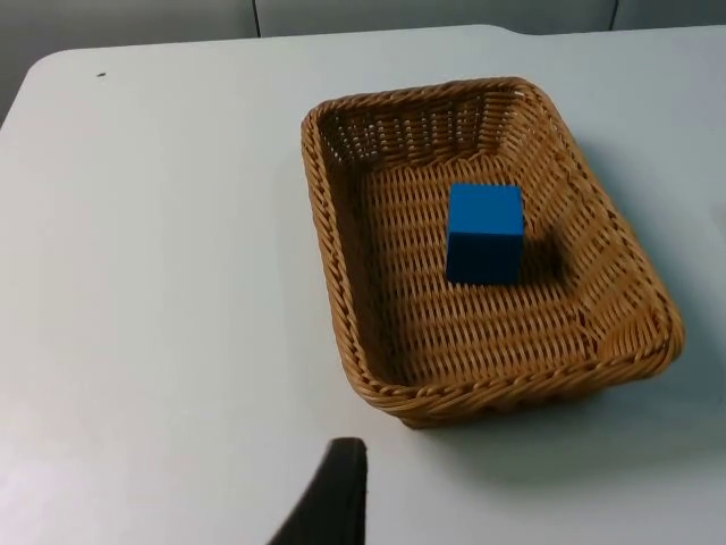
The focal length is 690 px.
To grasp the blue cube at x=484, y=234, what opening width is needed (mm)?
50 mm.
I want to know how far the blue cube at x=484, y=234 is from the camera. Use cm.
46.4 cm.
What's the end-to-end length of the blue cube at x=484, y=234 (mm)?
71 mm.
